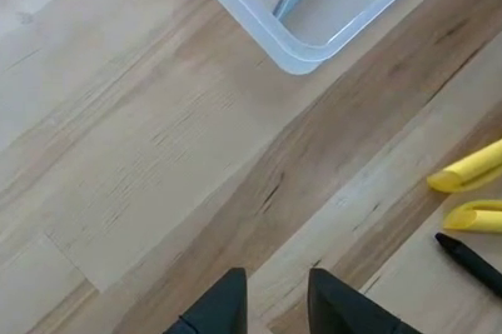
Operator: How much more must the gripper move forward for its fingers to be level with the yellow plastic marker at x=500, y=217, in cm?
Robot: 10.2 cm
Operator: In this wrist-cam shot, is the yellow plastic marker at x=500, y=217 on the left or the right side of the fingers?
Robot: right
